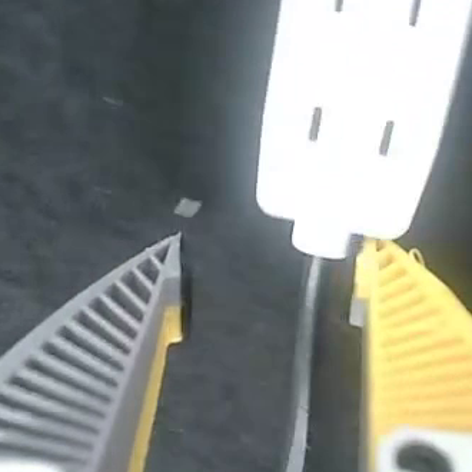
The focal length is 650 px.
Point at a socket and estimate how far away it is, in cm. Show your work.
Pixel: (365, 79)
Edges: (268, 82), (449, 113)
Apparent size = √((449 - 268)² + (113 - 82)²) = 184 px
Real size ≈ 3.2 cm
Depth = focal length × real size / apparent size = 650 × 3.2 / 184 = 11.3 cm
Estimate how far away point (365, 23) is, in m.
0.109
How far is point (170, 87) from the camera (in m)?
0.130
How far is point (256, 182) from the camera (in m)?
0.131
